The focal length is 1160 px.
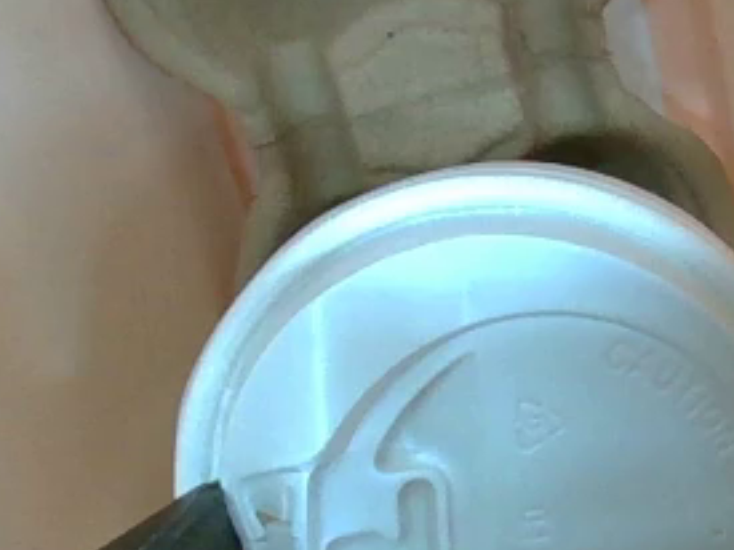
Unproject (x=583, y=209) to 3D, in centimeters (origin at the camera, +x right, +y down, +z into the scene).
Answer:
(2.6, -0.8, 13.4)

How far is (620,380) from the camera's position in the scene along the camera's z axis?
0.14 meters

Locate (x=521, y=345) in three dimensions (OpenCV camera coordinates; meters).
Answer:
(0.019, 0.008, 0.136)

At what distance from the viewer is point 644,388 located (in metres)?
0.14

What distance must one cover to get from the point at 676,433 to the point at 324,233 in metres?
0.05

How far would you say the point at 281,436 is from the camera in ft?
0.46

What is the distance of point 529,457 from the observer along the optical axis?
0.454 feet

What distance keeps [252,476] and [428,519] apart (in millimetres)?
22

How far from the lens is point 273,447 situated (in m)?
0.14

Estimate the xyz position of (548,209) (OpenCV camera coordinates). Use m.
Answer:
(0.021, -0.008, 0.135)

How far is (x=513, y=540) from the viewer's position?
14.0 centimetres

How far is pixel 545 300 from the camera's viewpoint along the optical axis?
13.5cm

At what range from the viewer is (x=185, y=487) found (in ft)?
0.47

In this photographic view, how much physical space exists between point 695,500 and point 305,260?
2.19 inches

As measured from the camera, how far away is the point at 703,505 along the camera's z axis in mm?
137
